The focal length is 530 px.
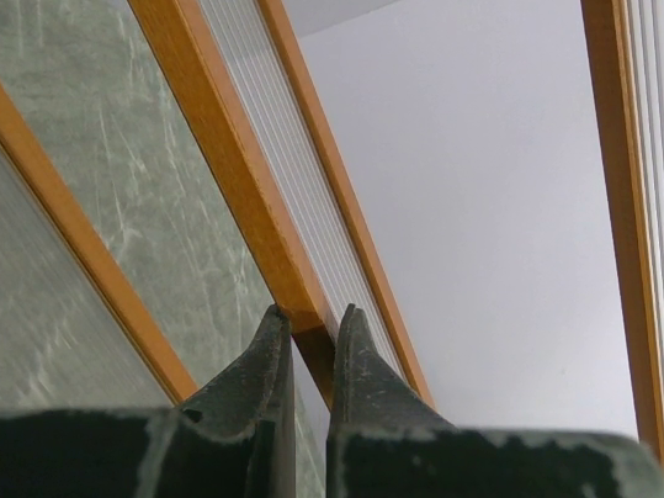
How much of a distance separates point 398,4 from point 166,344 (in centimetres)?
45.3

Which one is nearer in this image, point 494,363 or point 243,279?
point 243,279

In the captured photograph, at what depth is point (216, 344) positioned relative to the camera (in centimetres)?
43.8

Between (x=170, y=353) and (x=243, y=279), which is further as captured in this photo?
(x=243, y=279)

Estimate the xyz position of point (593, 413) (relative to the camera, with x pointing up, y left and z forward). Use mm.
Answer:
(-180, -286, 568)

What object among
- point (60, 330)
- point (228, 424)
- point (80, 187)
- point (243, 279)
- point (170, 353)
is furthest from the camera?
point (243, 279)

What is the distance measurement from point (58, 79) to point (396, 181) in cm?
36.1

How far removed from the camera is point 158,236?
15.73 inches

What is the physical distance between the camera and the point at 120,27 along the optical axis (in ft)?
1.460

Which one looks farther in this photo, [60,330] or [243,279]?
[243,279]

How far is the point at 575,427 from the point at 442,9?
1.590ft

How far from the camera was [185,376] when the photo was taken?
0.369 m

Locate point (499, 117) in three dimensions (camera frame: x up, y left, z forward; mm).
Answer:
(144, -185, 580)

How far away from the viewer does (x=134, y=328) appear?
0.329 m

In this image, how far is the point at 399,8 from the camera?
59.6cm

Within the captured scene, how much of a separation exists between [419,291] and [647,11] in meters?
0.463

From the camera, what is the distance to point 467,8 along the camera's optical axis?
58.4cm

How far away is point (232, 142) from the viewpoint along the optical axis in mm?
110

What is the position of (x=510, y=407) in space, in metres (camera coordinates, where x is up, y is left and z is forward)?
(-0.177, -0.200, 0.584)

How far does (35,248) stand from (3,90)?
3.36 inches

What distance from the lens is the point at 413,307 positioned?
1.969 feet

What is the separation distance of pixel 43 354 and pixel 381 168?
423mm

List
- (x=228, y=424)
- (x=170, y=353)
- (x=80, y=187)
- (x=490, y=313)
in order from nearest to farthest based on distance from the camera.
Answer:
1. (x=228, y=424)
2. (x=80, y=187)
3. (x=170, y=353)
4. (x=490, y=313)
